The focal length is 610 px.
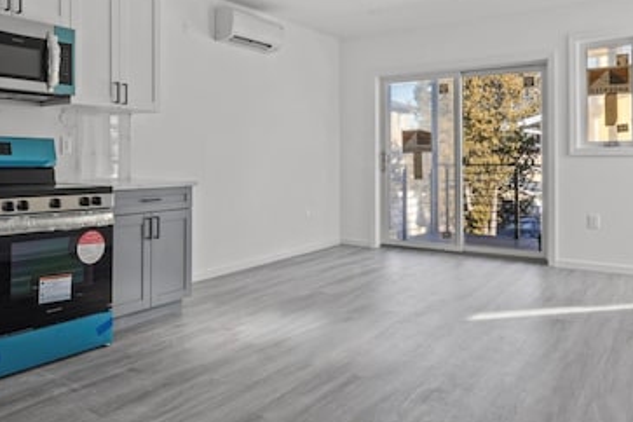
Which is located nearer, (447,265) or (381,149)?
(447,265)

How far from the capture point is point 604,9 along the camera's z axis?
5.74m

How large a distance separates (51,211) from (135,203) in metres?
0.69

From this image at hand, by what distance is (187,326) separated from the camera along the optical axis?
3.80m

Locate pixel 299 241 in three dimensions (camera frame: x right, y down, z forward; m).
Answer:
(-0.20, 0.31, 6.55)

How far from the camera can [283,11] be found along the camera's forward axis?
19.0ft

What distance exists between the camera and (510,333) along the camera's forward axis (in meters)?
3.86

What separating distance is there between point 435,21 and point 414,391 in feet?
14.8

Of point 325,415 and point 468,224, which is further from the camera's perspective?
point 468,224

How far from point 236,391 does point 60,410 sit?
77 cm

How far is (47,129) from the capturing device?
378 centimetres

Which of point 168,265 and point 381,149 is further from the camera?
point 381,149

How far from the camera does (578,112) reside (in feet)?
19.6

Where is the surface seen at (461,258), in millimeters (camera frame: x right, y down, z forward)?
(1405, 459, 6361)

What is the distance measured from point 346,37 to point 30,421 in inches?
223

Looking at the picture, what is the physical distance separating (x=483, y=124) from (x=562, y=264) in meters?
1.55

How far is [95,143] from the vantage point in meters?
4.12

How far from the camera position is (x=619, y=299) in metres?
4.86

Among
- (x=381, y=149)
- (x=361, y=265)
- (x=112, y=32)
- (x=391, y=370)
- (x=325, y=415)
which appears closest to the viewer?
(x=325, y=415)

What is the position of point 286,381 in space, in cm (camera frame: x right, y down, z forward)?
(-15, 80, 298)

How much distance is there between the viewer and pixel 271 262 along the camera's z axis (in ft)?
19.7

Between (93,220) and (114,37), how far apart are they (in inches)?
51.1

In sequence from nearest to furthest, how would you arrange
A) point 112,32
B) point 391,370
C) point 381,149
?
point 391,370 < point 112,32 < point 381,149
